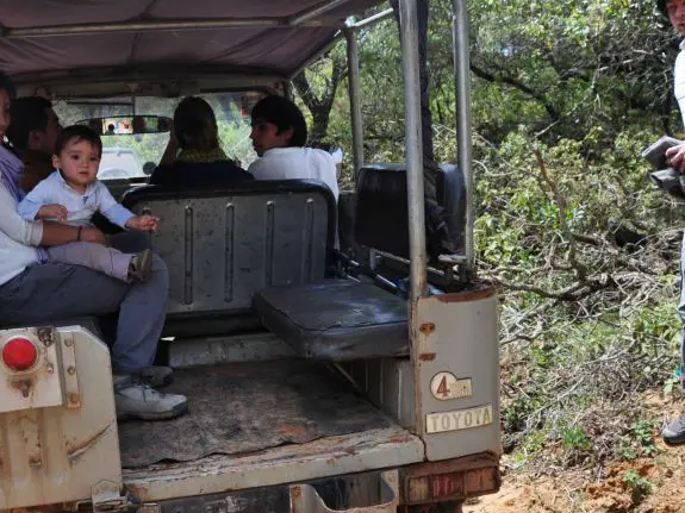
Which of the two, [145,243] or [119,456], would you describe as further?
[145,243]

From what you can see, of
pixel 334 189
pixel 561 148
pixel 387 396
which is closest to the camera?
pixel 387 396

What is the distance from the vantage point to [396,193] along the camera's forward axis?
12.9ft

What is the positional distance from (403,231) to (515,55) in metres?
6.76

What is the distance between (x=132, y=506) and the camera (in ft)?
9.27

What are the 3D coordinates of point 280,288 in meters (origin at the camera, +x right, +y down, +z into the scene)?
(-0.28, 0.15, 4.05)

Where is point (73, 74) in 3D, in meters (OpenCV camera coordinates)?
(-1.63, -1.11, 5.24)

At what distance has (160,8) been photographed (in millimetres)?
3893

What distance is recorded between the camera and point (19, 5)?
339cm

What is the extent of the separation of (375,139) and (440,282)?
6191 mm

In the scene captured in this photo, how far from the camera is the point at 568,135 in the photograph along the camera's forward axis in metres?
8.89

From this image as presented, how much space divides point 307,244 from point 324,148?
127 centimetres

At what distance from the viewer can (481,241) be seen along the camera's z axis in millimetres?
6678

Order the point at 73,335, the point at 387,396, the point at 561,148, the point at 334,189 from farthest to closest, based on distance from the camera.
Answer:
the point at 561,148, the point at 334,189, the point at 387,396, the point at 73,335

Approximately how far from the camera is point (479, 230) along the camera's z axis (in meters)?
6.65

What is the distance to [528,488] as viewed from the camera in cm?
452

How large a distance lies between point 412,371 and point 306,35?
2482 mm

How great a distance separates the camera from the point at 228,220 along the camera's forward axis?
4.17m

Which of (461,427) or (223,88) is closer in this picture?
(461,427)

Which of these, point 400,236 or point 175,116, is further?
point 175,116

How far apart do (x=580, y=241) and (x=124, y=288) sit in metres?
3.57

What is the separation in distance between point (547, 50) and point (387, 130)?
1899 millimetres

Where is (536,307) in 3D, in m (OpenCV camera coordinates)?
(1.25, 0.33, 5.91)
